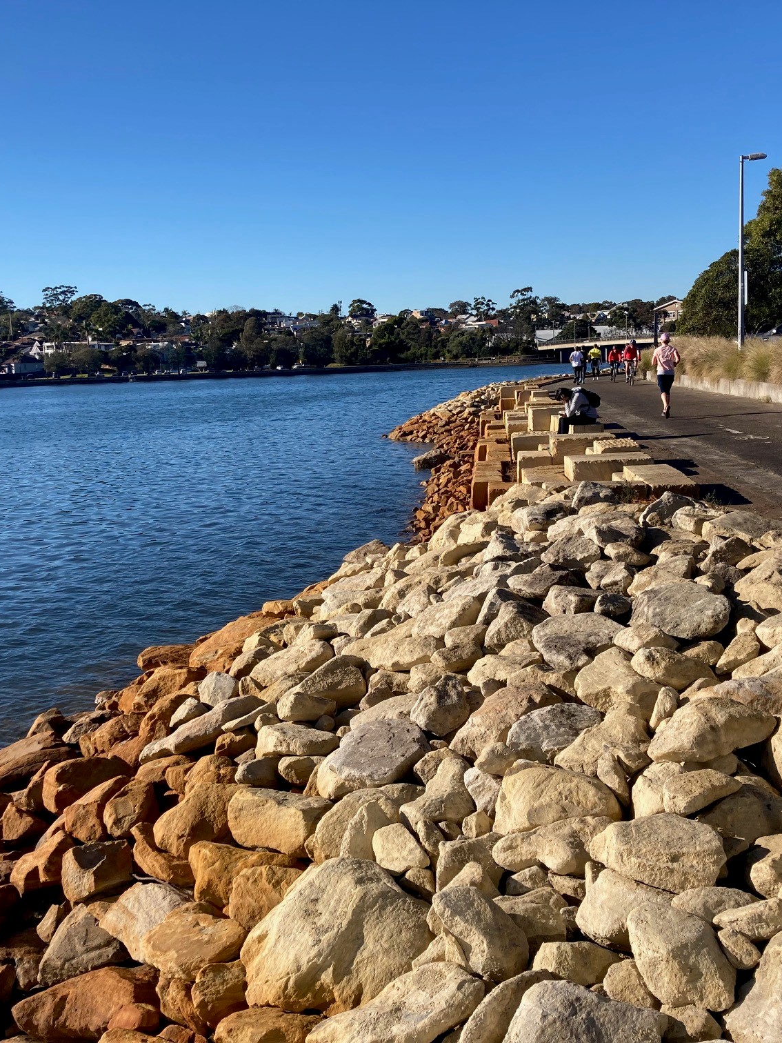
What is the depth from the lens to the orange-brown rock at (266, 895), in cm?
457.4
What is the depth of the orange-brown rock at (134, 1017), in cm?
431.6
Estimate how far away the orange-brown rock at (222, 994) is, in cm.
404.7
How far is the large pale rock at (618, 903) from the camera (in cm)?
361.5
